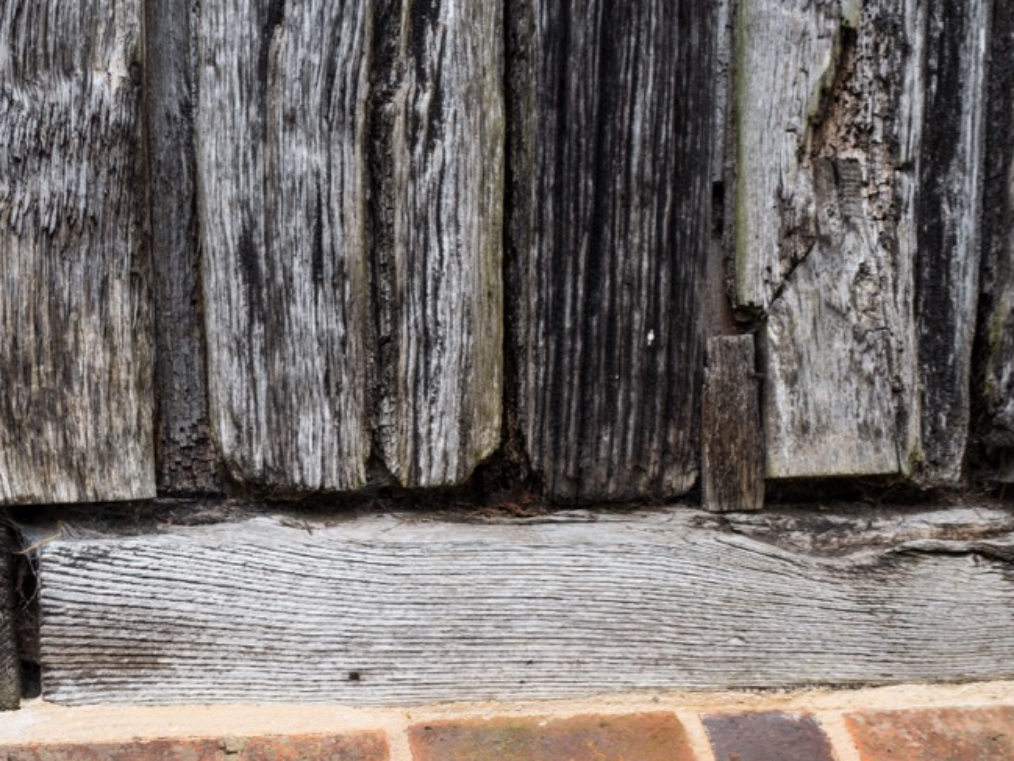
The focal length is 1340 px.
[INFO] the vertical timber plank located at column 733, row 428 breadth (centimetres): 4.2
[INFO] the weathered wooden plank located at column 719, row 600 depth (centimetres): 98.1
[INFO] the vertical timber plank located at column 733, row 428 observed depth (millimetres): 969
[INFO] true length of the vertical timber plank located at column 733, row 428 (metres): 0.125
